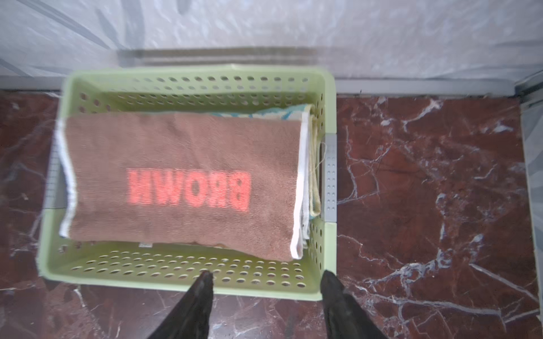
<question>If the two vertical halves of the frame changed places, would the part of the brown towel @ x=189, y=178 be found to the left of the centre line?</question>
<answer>no</answer>
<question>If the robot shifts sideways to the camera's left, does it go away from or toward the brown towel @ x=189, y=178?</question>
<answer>toward</answer>
